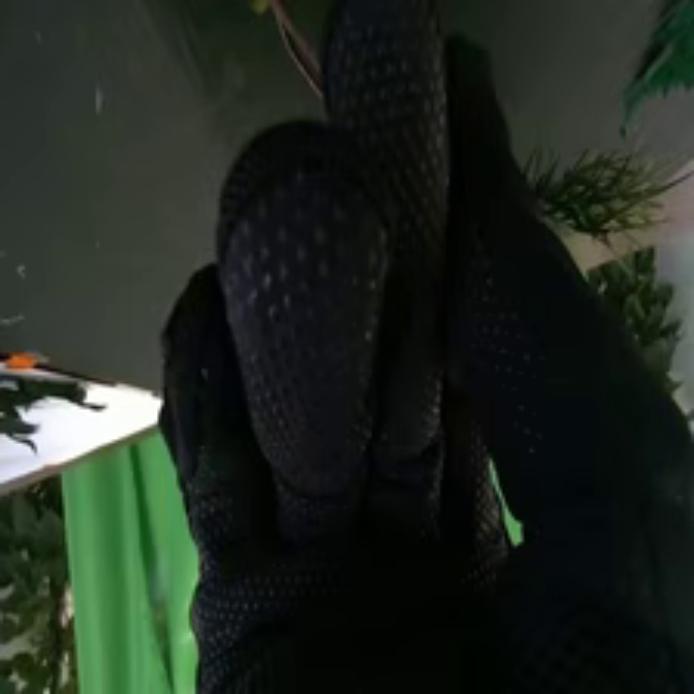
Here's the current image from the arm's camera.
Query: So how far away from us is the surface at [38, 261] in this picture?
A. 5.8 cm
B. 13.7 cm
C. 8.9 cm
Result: B.
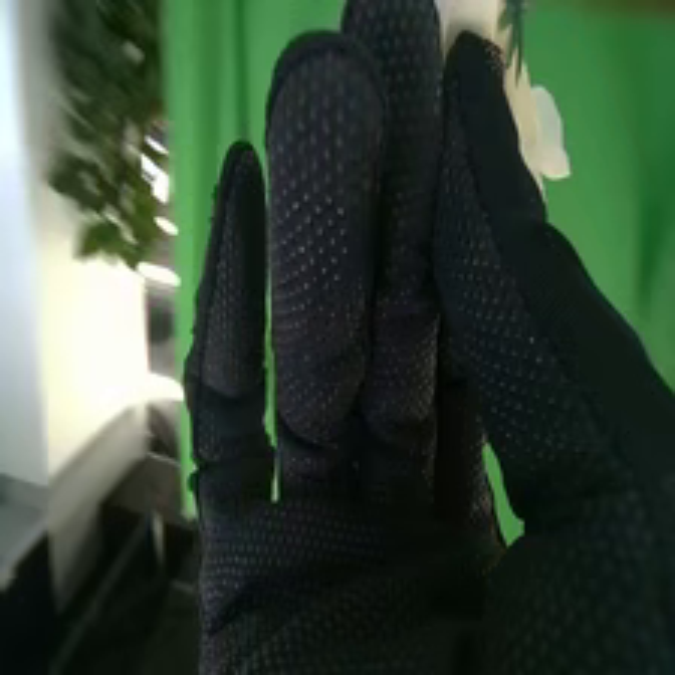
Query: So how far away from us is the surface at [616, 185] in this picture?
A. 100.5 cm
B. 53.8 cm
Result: A.
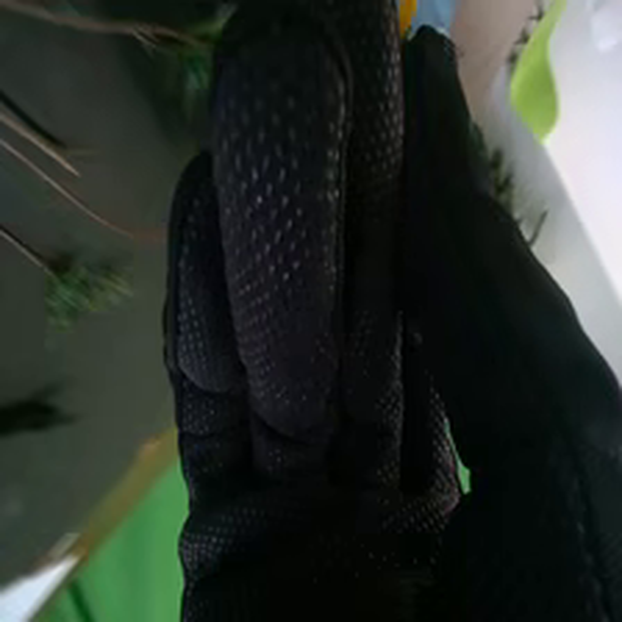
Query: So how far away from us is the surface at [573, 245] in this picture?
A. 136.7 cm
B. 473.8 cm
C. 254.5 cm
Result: C.
